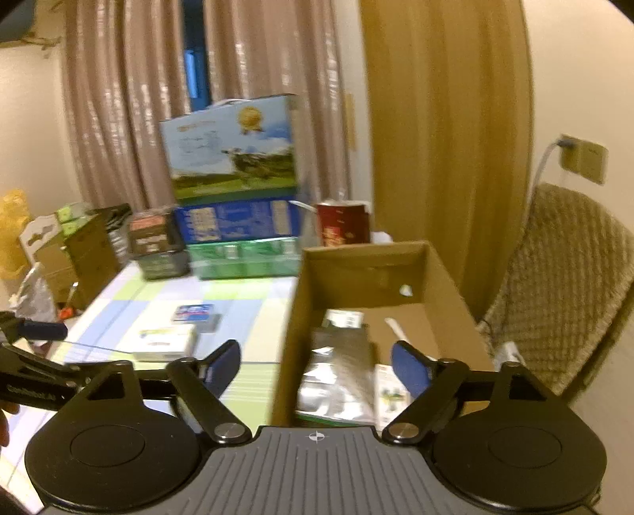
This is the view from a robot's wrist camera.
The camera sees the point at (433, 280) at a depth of 44.5 centimetres.
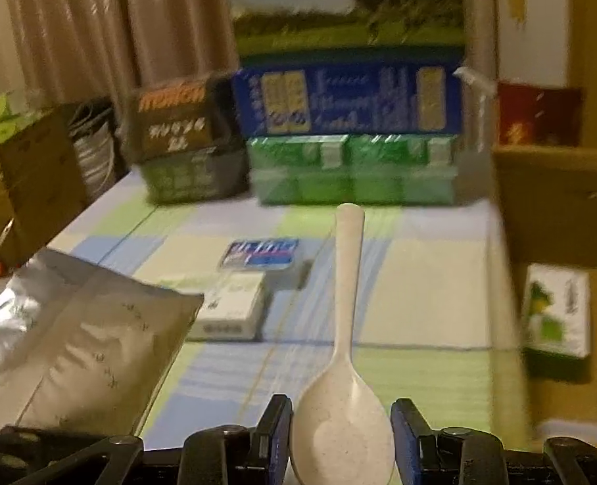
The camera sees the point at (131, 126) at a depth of 65.1 centimetres.
